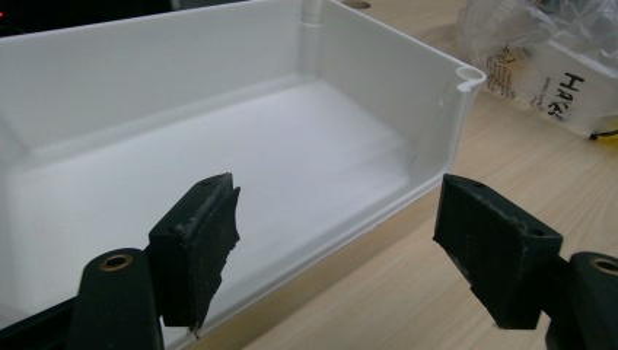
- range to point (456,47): 17.1 inches
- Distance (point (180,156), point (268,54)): 5.4 inches
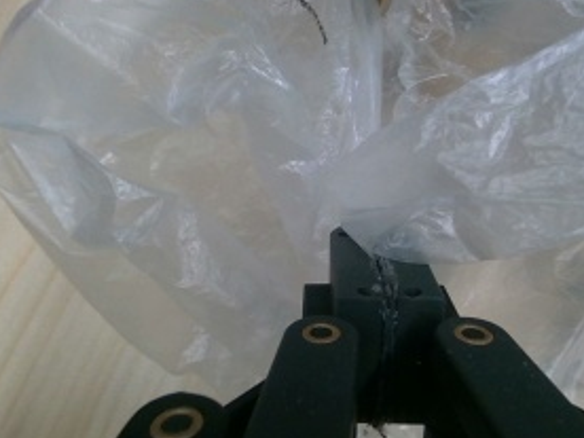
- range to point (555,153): 3.7 inches
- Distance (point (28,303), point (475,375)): 6.9 inches
